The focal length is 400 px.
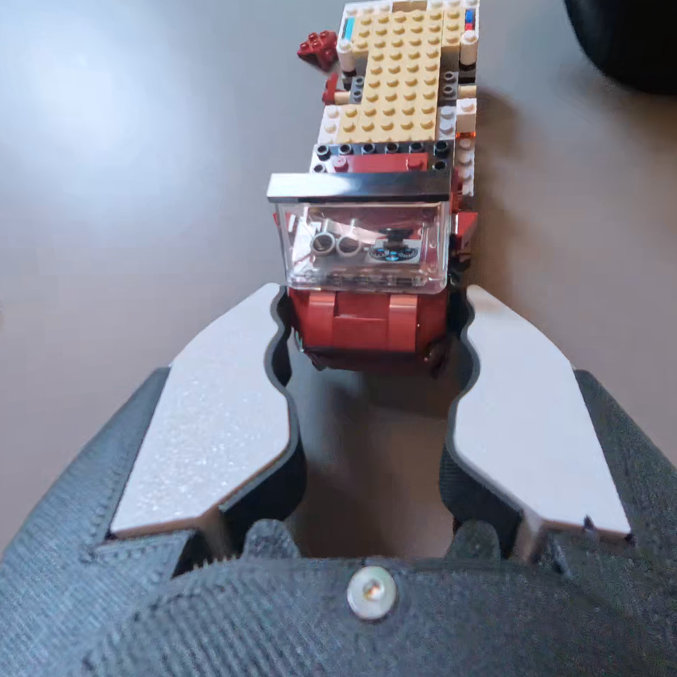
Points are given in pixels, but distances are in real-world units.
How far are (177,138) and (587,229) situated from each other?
198mm

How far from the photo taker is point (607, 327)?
0.561 ft

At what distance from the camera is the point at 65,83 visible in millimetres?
189

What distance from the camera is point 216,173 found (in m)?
0.182

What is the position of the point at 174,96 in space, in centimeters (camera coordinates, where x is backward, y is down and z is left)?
(-19.1, -11.4, 7.5)

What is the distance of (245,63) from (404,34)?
0.082m

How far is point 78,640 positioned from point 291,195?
0.094 metres

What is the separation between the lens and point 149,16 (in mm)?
202

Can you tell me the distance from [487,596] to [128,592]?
46 mm

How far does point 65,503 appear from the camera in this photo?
6.9 centimetres

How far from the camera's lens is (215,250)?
0.566 feet

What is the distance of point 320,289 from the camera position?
11.7 cm

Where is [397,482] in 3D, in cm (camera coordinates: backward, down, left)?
(-15.2, 5.3, -2.3)

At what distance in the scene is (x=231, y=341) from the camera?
4.02 inches

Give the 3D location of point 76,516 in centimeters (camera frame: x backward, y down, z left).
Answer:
(-6.7, 2.7, 3.9)

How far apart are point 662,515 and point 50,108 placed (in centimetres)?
25.2

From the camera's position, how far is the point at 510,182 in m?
0.189

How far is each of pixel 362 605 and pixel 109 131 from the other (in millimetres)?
209
